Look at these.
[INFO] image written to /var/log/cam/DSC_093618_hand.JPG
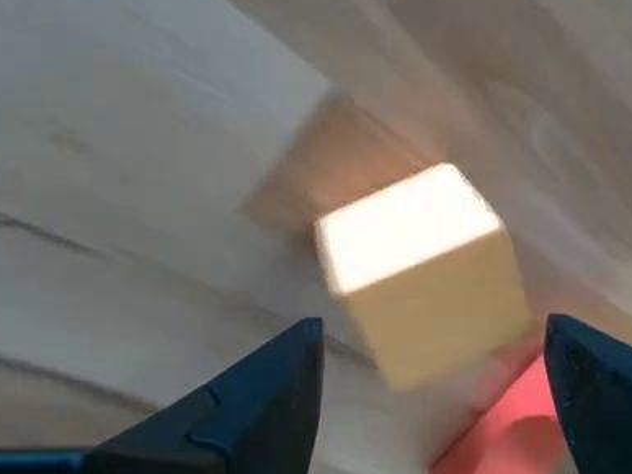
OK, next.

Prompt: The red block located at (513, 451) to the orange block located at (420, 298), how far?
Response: 3.4 in

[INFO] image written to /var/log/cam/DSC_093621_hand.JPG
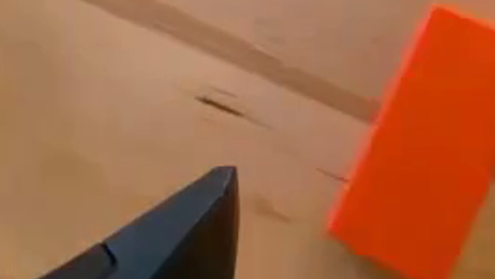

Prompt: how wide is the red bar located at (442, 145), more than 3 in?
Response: No

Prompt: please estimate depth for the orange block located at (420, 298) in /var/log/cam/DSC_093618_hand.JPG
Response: 3.8 in

